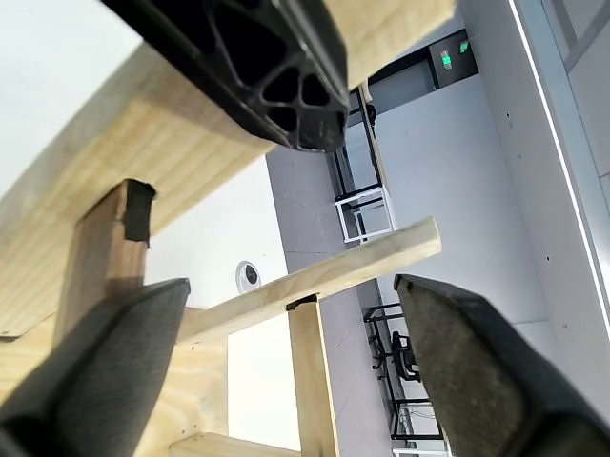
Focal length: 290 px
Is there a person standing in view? No
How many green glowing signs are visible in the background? One
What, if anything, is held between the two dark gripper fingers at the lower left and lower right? Nothing
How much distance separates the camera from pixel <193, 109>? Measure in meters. 0.074
